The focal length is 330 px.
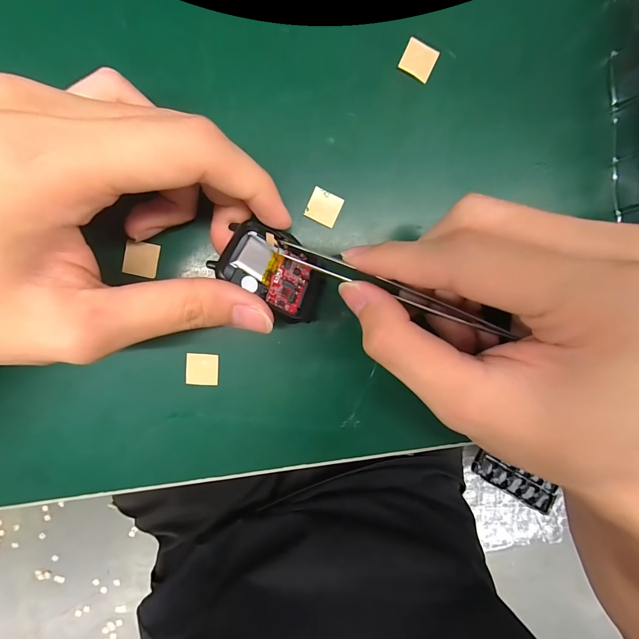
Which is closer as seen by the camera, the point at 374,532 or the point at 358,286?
the point at 358,286

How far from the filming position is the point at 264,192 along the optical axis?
4.86 inches

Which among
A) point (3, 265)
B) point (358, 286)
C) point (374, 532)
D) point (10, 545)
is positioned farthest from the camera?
point (10, 545)

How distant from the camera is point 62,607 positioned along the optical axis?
0.930 metres

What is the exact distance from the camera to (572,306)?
0.301 ft

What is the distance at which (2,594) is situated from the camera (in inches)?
37.06

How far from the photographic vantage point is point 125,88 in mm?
131

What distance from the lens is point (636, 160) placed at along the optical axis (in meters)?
0.157

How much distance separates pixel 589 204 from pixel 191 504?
0.404 metres

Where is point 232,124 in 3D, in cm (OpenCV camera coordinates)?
(-3.9, -8.8, 14.6)

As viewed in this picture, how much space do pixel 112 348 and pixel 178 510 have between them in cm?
28.9

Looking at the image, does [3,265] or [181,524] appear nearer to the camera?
[3,265]

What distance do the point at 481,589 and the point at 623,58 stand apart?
1.245 ft

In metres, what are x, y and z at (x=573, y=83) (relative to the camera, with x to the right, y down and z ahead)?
(0.132, -0.123, 0.169)

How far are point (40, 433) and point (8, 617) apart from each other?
1.376m

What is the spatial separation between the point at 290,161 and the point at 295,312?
0.072 metres

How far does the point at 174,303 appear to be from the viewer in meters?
0.117

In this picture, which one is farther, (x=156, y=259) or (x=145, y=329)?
(x=156, y=259)

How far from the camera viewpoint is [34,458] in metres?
0.159

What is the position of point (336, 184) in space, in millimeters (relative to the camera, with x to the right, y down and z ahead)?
(8, -65, 157)

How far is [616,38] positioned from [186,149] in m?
0.209

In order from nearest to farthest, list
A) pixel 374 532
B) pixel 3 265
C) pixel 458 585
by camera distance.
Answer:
pixel 3 265
pixel 458 585
pixel 374 532

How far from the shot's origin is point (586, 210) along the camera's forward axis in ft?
0.588
